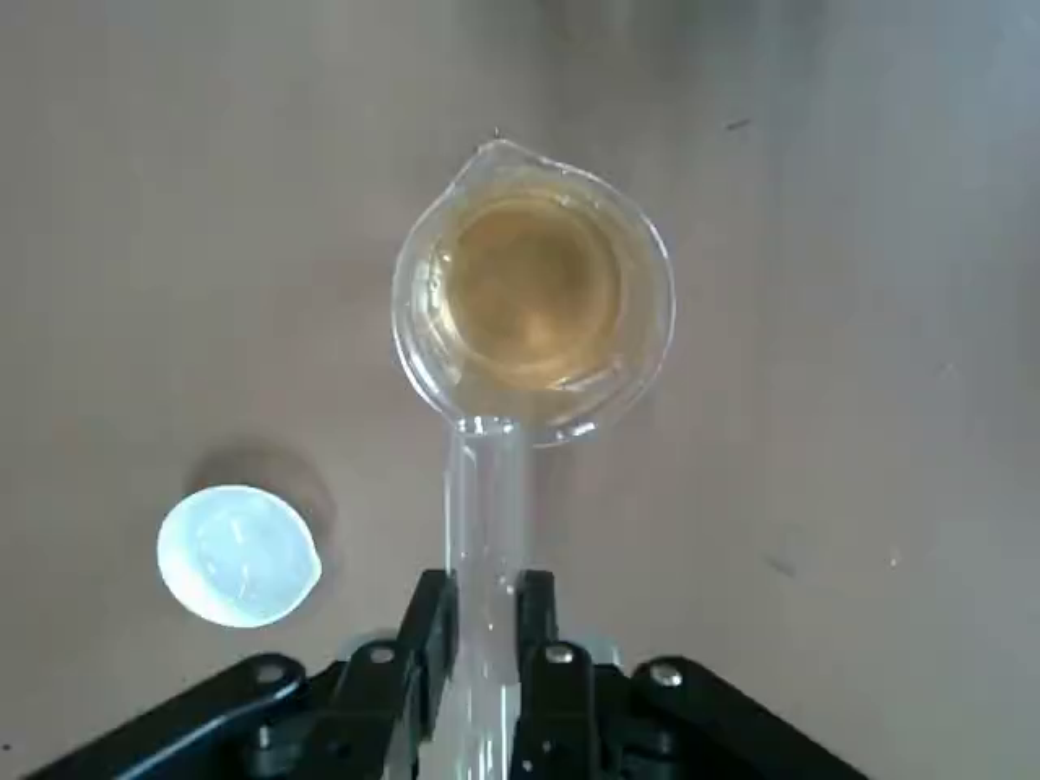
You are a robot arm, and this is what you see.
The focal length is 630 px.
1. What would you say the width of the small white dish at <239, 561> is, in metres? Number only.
0.067
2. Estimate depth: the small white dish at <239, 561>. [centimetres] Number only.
27.2
